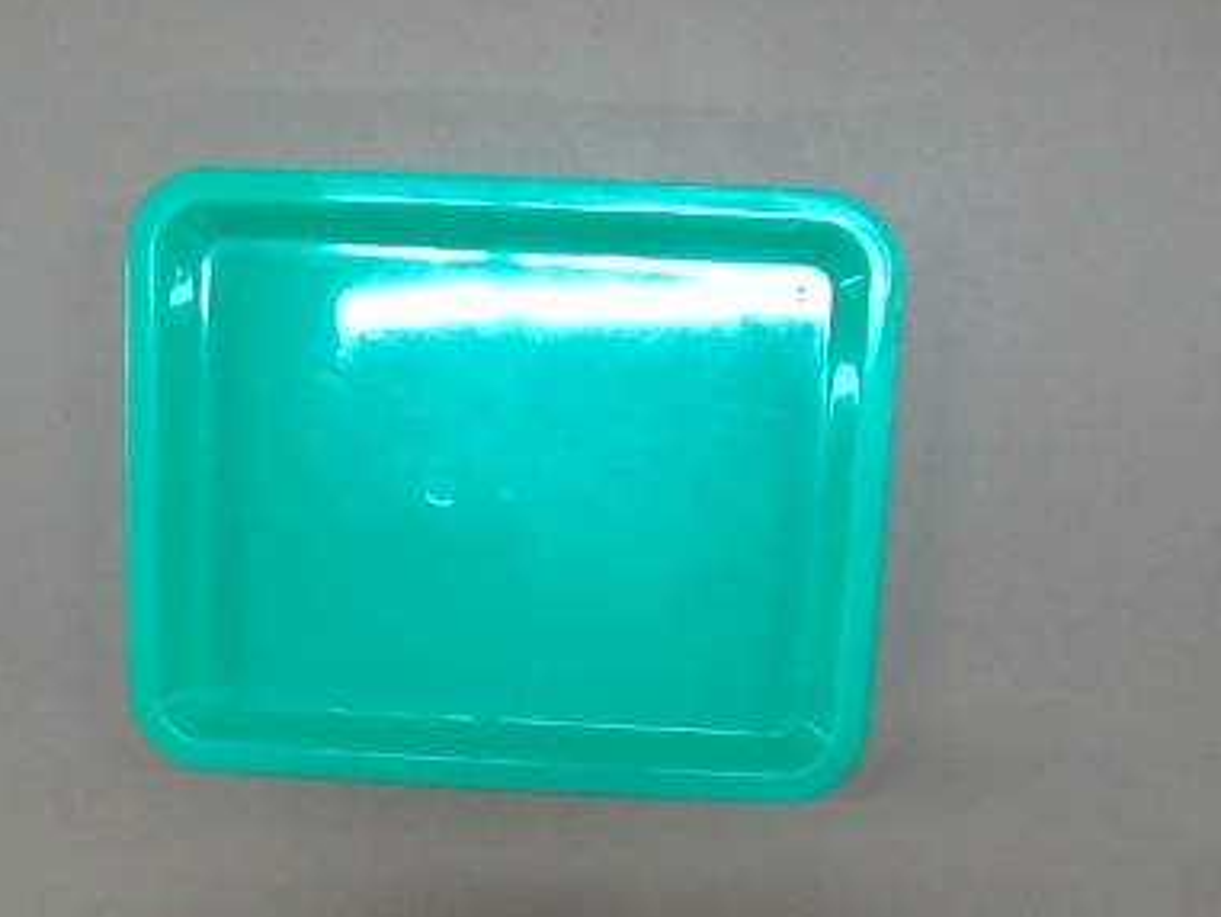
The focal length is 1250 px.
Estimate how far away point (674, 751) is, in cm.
56.7
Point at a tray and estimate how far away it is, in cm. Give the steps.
Position in the image: (504, 476)
Endpoints: (131, 469), (883, 498)
Size in pixels = √((883 - 131)² + (498 - 469)²) = 753 px
Physical size ≈ 32.8 cm
Distance from the camera = focal length · physical size / size in pixels = 1250 · 32.8 / 753 = 54.4 cm
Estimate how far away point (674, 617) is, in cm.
57.2
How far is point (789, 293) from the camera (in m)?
0.550
